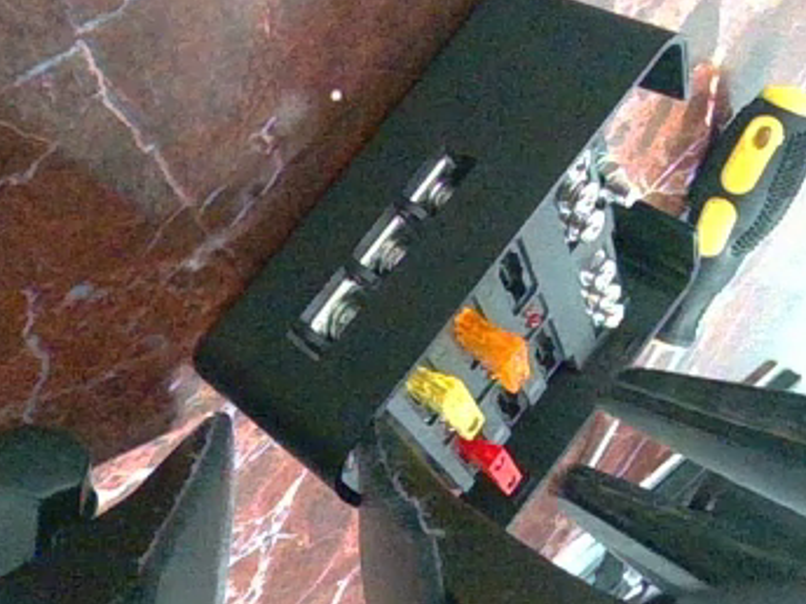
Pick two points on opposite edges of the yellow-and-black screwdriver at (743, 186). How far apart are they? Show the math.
True size ~ 8.1 cm
Endpoints: (658, 336), (800, 88)
Size in the image = sqrt((800 - 658)**2 + (336 - 88)**2) = 286 px
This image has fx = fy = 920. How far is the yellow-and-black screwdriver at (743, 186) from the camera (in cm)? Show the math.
Distance = focal length * true size / size in the image = 920 * 8.1 / 286 = 26.1 cm
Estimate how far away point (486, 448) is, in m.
0.17
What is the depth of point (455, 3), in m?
0.15
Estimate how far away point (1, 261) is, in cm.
11.2
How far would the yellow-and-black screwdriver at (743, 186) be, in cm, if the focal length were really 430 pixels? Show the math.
Distance = focal length * true size / size in the image = 430 * 8.1 / 286 = 12.2 cm
